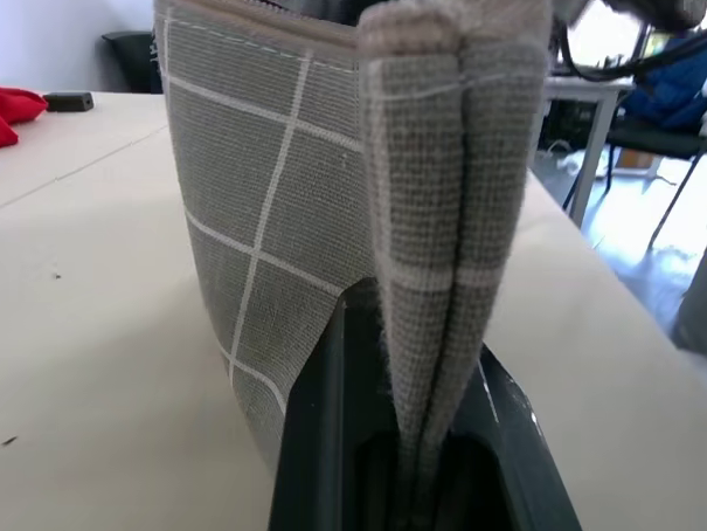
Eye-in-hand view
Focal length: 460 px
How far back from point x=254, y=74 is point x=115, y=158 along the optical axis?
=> 32.9 centimetres
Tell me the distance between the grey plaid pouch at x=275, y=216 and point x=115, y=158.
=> 39.4 centimetres
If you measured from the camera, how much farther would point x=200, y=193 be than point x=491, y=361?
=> 4.8 centimetres
